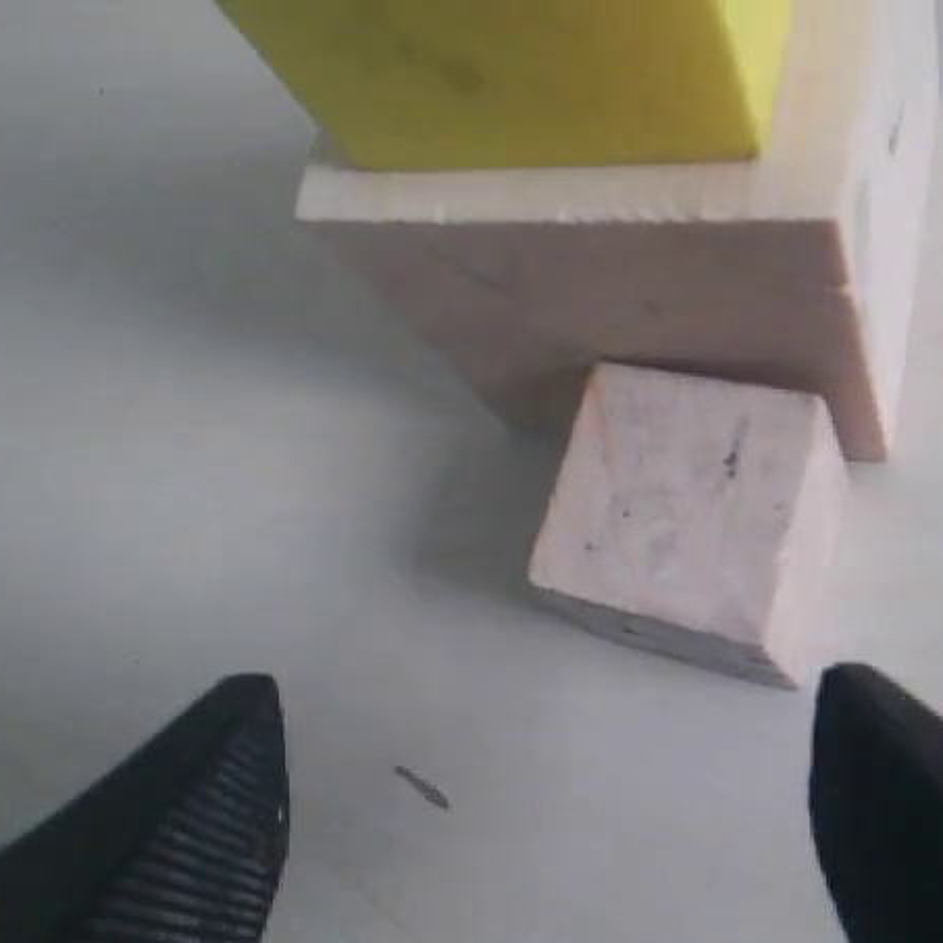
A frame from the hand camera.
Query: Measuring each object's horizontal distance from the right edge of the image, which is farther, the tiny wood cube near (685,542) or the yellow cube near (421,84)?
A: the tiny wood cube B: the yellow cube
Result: B
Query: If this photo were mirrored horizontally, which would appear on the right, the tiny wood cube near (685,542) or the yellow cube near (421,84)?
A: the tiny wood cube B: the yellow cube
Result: B
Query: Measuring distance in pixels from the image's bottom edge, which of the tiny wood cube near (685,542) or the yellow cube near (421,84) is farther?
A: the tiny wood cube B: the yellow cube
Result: B
